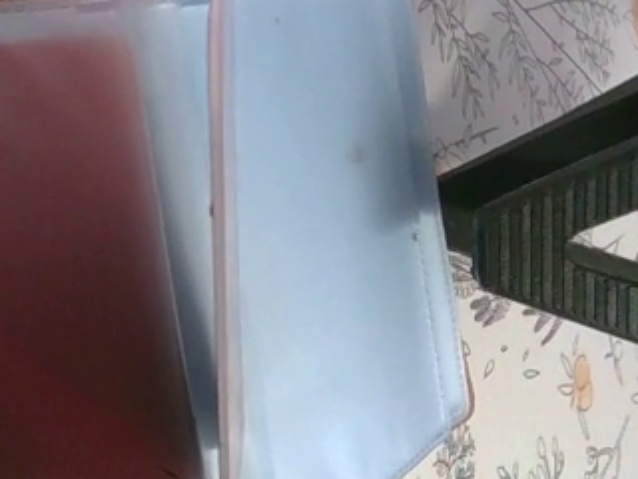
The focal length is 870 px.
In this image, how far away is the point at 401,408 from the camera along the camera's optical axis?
0.176 metres

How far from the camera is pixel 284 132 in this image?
14.5cm

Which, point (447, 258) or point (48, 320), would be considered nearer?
point (48, 320)

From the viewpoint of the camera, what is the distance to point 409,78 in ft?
0.565

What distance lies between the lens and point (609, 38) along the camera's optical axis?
0.286 m

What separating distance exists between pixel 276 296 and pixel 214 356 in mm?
17

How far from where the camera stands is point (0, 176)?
10.3 cm

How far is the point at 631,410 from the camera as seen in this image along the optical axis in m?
0.298

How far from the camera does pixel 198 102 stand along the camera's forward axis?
0.131 m

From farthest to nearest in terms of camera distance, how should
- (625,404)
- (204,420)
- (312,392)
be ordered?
(625,404) > (312,392) > (204,420)

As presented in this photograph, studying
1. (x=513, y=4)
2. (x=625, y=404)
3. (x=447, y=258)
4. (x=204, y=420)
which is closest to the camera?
(x=204, y=420)

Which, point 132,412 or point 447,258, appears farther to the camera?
point 447,258

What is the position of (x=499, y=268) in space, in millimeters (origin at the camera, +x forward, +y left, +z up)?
(155, -31, -5)

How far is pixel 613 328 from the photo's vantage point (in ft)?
0.512

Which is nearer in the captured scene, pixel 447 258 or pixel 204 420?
pixel 204 420

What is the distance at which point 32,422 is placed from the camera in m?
0.107

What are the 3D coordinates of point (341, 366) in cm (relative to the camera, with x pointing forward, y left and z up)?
(15.9, -0.4, -2.3)

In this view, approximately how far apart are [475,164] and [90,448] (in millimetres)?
110

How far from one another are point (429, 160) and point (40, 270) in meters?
0.094

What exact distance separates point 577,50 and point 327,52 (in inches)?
5.42

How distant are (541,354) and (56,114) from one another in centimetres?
17.2

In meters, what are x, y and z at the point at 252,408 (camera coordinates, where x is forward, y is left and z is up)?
(0.141, 0.011, -0.027)

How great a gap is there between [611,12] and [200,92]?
0.653 feet
